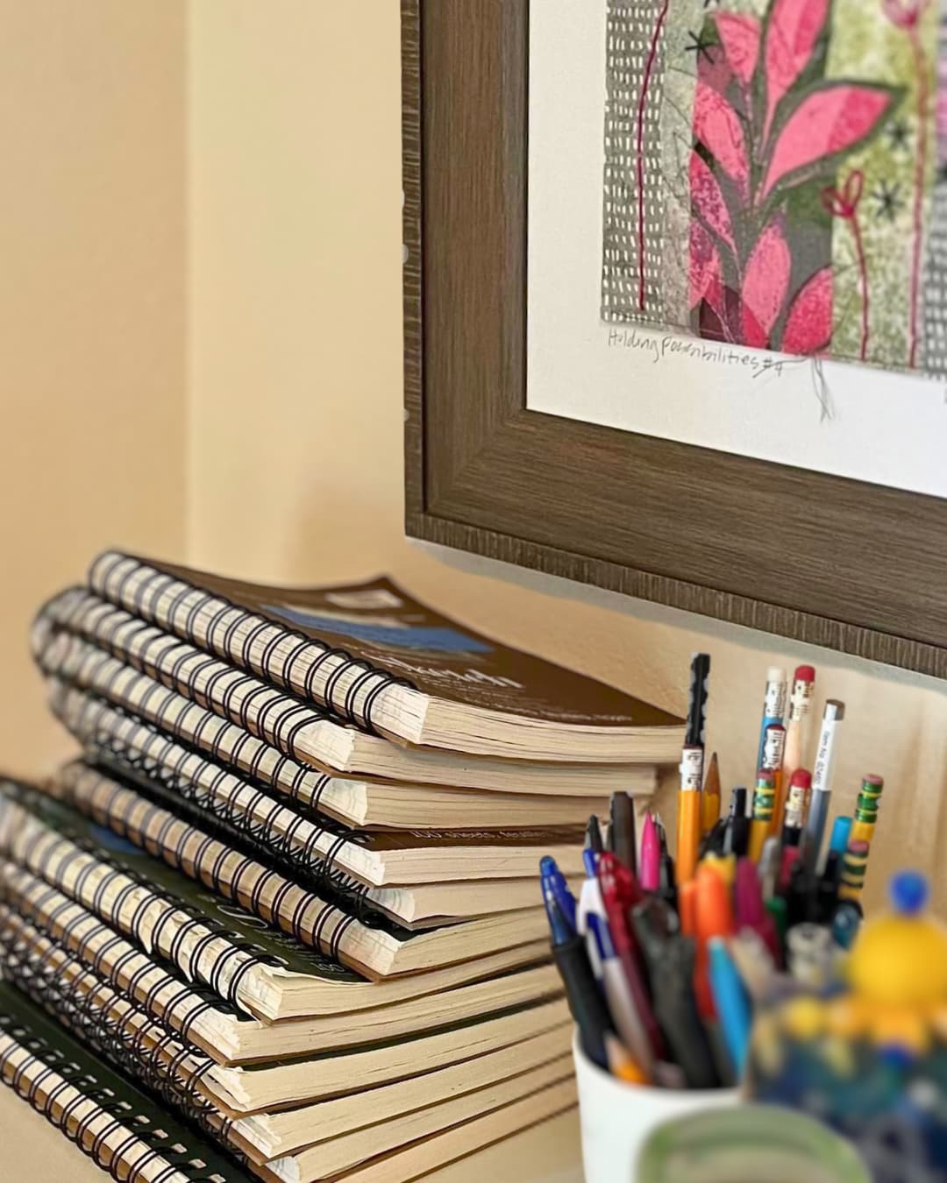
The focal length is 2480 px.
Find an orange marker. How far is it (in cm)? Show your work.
Position in the image: (708, 929)
Edge pixels: (703, 1016), (714, 871)
Size in the image = √((714 - 703)² + (1016 - 871)²) = 145 px
Physical size ≈ 4.2 cm
Depth = focal length · physical size / size in the image = 2480 · 4.2 / 145 = 71.8 cm
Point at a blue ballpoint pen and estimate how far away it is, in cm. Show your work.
Position in the image: (729, 1002)
Edge pixels: (716, 937), (741, 1074)
Size in the image = √((741 - 716)² + (1074 - 937)²) = 139 px
Physical size ≈ 3.8 cm
Depth = focal length · physical size / size in the image = 2480 · 3.8 / 139 = 67.8 cm
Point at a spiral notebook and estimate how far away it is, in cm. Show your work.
Position in the image: (310, 720)
Edge pixels: (36, 621), (646, 791)
Size in the image = √((646 - 36)² + (791 - 621)²) = 633 px
Physical size ≈ 23.3 cm
Depth = focal length · physical size / size in the image = 2480 · 23.3 / 633 = 91.3 cm
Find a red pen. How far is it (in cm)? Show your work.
Position in the image: (624, 940)
Edge pixels: (608, 851), (657, 1057)
Size in the image = √((657 - 608)² + (1057 - 851)²) = 212 px
Physical size ≈ 6.4 cm
Depth = focal length · physical size / size in the image = 2480 · 6.4 / 212 = 74.9 cm
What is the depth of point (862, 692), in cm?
89.1
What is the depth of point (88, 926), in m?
0.952
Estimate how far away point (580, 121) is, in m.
0.898
